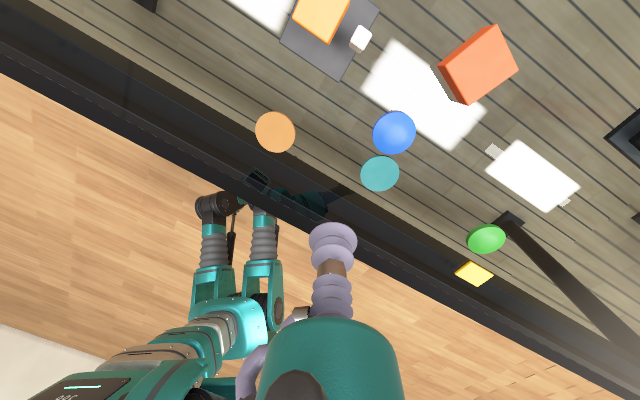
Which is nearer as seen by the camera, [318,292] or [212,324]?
[318,292]

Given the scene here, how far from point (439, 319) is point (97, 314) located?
282.1 centimetres

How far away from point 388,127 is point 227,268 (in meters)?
0.70

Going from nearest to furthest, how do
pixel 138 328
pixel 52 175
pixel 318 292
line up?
pixel 318 292, pixel 52 175, pixel 138 328

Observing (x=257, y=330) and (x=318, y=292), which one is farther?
(x=257, y=330)

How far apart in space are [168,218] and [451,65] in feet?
5.42

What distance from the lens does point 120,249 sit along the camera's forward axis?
5.434 feet

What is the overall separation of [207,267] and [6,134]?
1.54m

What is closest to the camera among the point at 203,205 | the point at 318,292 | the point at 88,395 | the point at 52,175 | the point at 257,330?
the point at 318,292

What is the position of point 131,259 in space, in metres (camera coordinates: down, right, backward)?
(0.422, -1.336, -1.697)

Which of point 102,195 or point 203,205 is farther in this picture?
point 102,195

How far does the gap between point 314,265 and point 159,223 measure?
173.0 centimetres

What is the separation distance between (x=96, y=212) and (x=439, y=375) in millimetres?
2921

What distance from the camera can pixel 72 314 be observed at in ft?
6.92

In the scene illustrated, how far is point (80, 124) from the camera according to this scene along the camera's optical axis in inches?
48.39

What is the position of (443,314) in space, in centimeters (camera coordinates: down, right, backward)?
(81.7, 88.2, -170.9)

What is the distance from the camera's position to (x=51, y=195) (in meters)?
1.47

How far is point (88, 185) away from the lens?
141.3cm

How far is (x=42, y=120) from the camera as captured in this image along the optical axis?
123.6 cm

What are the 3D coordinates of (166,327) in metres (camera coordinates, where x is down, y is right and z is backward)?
(1.112, -1.338, -2.087)

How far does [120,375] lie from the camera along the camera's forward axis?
37.0 cm

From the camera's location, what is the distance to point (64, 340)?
2350 millimetres

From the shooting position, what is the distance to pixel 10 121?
125.3 centimetres
